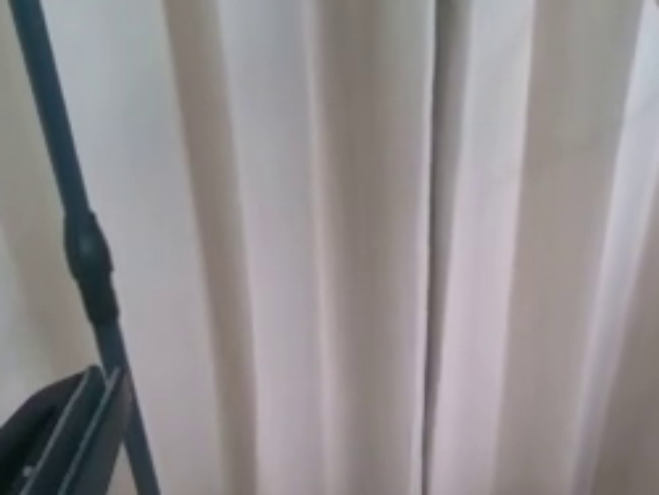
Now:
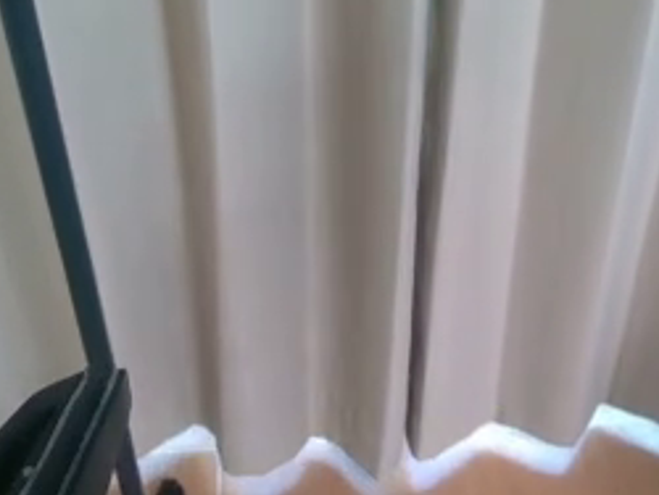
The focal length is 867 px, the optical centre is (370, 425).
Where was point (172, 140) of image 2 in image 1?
[215, 363]
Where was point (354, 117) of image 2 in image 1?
[363, 341]
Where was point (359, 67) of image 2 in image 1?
[366, 309]
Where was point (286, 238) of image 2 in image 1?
[308, 426]
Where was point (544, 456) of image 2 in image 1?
out of view
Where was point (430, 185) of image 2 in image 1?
[427, 388]
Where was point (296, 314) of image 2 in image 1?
[317, 478]
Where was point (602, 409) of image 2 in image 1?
out of view
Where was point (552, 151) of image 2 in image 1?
[527, 350]
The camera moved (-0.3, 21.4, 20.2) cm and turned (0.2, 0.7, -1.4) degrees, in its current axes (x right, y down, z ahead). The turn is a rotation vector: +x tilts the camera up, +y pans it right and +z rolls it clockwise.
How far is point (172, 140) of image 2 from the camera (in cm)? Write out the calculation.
In image 1: (215, 363)
Lens distortion: small
Corrected for the turn = (215, 363) rotated by (-0.2, -0.7, 1.4) degrees = (206, 362)
Parallax in y = 362 - 140 = 222 px
Pixels from centre = 362 - 425 = -63 px
Depth = (focal length * move down - pixels from centre * move ahead) / parallax = (867 * 21.4 - (-63) * 20.2) / 222 = (18553.8 - (-1272.6)) / 222 = 19826.4 / 222 = 89.3 cm
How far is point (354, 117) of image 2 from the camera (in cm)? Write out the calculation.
In image 1: (363, 341)
Lens distortion: small
Corrected for the turn = (363, 341) rotated by (-0.2, -0.7, 1.4) degrees = (354, 344)
Parallax in y = 344 - 117 = 227 px
Pixels from centre = 344 - 425 = -81 px
Depth = (focal length * move down - pixels from centre * move ahead) / parallax = (867 * 21.4 - (-81) * 20.2) / 227 = (18553.8 - (-1636.2)) / 227 = 20190 / 227 = 88.9 cm
